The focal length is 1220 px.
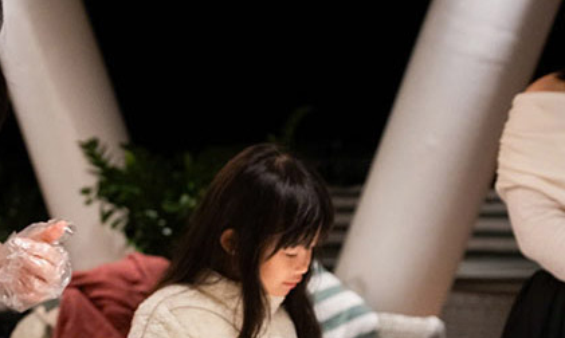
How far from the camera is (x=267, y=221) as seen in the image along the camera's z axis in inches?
99.4

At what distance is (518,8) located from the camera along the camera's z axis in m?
4.29

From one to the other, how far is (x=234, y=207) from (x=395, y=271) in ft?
6.51

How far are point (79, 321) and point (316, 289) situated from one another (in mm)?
866

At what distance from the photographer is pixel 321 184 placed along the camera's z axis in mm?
2610

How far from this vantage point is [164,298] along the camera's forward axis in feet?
8.28

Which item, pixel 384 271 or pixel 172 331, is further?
pixel 384 271

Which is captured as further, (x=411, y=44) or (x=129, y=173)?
(x=411, y=44)

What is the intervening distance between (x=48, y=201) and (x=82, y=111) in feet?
1.47

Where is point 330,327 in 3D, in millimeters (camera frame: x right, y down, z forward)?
(149, 494, 3820)

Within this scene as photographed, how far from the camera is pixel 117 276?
3.40 metres

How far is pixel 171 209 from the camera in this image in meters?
4.45

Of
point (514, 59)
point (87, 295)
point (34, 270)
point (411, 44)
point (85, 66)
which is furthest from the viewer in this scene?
point (411, 44)

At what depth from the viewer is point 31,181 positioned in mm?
6944

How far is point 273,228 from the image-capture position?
2523 millimetres

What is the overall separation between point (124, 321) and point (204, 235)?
820 mm

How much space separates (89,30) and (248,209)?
312 cm

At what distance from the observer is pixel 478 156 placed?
14.4 feet

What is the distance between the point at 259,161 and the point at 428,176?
188 cm

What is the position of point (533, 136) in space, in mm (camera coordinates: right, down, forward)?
(642, -82, 3262)

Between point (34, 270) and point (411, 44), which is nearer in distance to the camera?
point (34, 270)

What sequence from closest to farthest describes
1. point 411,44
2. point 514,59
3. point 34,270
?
1. point 34,270
2. point 514,59
3. point 411,44

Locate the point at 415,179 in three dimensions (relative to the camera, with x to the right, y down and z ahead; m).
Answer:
(0.46, 0.04, 4.40)
